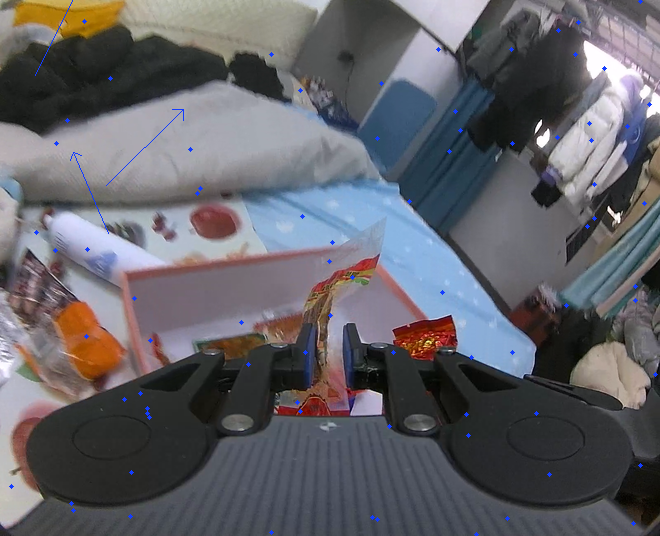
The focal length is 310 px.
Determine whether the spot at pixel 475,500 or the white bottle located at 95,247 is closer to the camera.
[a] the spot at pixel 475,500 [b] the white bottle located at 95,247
[a] the spot at pixel 475,500
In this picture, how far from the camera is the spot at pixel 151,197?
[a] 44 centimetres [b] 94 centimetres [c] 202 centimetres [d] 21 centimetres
[a] 44 centimetres
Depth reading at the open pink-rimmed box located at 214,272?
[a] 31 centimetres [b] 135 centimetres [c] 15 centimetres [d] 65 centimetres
[a] 31 centimetres
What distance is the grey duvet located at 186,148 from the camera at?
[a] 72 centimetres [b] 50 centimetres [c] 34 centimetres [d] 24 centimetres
[b] 50 centimetres
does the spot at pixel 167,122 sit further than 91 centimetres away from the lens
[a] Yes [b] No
[b] No
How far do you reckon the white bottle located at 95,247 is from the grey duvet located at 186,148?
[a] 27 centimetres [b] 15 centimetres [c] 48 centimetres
[a] 27 centimetres
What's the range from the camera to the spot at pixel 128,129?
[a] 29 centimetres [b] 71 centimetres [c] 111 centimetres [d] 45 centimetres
[d] 45 centimetres
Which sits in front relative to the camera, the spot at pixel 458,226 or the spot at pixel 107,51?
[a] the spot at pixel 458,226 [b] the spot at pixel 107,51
[b] the spot at pixel 107,51
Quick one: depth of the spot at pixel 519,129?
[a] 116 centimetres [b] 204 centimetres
[a] 116 centimetres
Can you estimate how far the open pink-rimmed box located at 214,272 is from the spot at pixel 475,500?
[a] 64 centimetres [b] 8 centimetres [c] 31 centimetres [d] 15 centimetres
[c] 31 centimetres
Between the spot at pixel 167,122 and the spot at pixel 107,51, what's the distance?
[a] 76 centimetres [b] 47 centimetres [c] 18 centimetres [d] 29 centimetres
[d] 29 centimetres
